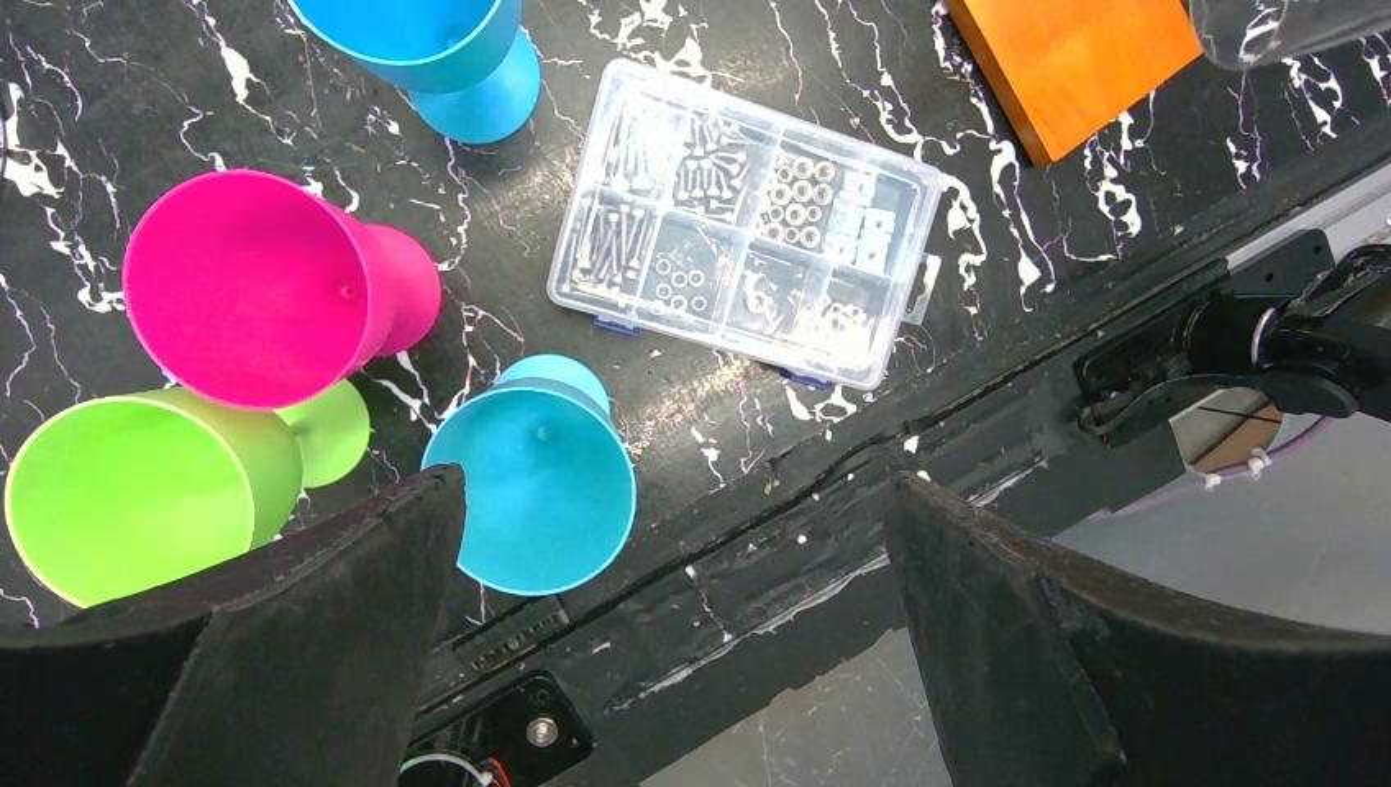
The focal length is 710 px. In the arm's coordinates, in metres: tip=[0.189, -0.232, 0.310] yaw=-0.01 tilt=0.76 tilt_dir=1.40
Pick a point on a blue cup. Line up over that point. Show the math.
Blue cup: pixel (533, 441)
Going straight down, the gripper lands at: (604, 368)
Error right in the picture ≈ -0.040 m
Error up in the picture ≈ -0.028 m
Picture right, in the arm's axes = (cos(yaw), sin(yaw)) = (cos(-0.01), sin(-0.01)) = (1.000, -0.010)
Picture up, in the arm's axes = (-sin(yaw), cos(yaw)) = (0.010, 1.000)
Move = error right × picture right + error up × picture up = -0.040 × (1.000, -0.010) + (-0.028) × (0.010, 1.000) = (-0.040, -0.028) m
Goal = tip + move = (0.189, -0.232) + (-0.040, -0.028) = (0.149, -0.260) m
Distance to move = √((-0.040)² + (-0.028)²) = 0.049 m
Lined up to begin with (within 0.02 m)? 0.049 ≥ 0.02, so no
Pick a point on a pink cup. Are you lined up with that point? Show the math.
Pink cup: pixel (282, 291)
Going straight down, the gripper lands at: (604, 368)
Error right in the picture ≈ -0.152 m
Error up in the picture ≈ 0.044 m
Picture right, in the arm's axes = (cos(yaw), sin(yaw)) = (cos(-0.01), sin(-0.01)) = (1.000, -0.010)
Picture up, in the arm's axes = (-sin(yaw), cos(yaw)) = (0.010, 1.000)
Move = error right × picture right + error up × picture up = -0.152 × (1.000, -0.010) + 0.044 × (0.010, 1.000) = (-0.152, 0.046) m
Goal = tip + move = (0.189, -0.232) + (-0.152, 0.046) = (0.037, -0.186) m
Distance to move = √((-0.152)² + 0.046²) = 0.159 m
Lined up (within 0.02 m)? 0.159 ≥ 0.02, so no
